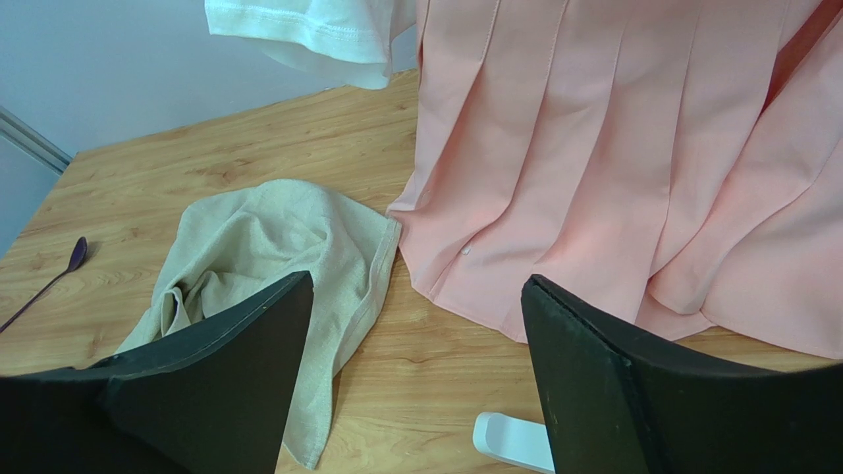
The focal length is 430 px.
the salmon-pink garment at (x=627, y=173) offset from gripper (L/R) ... right by 6.6 inches
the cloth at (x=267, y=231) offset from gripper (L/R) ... left by 7.5 inches
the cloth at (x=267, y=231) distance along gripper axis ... 10.5 inches
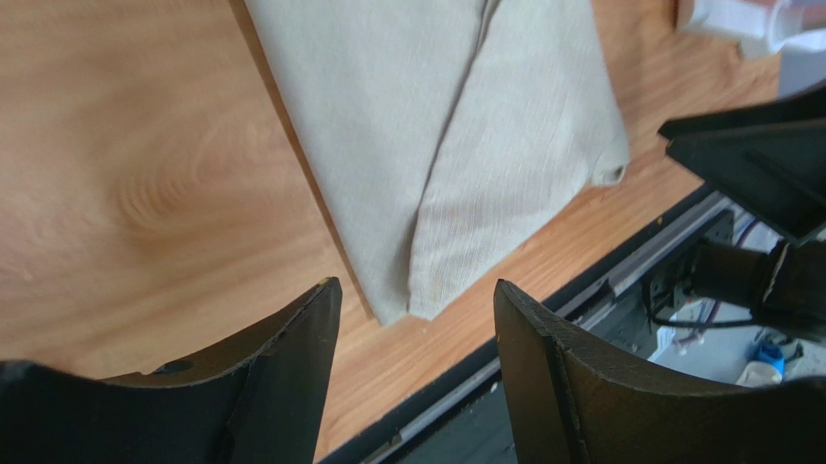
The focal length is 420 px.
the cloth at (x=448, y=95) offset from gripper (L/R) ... right by 0.6 inches
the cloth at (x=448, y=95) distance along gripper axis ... 5.3 inches
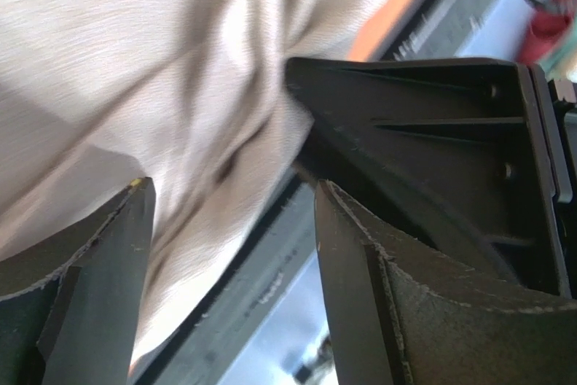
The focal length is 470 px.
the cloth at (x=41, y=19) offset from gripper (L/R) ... left by 1.7 inches
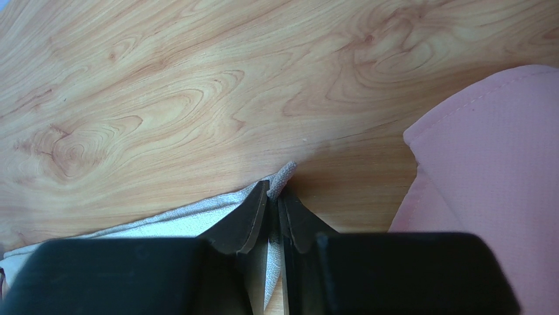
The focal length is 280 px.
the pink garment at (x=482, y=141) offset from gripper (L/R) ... right by 2.8 inches
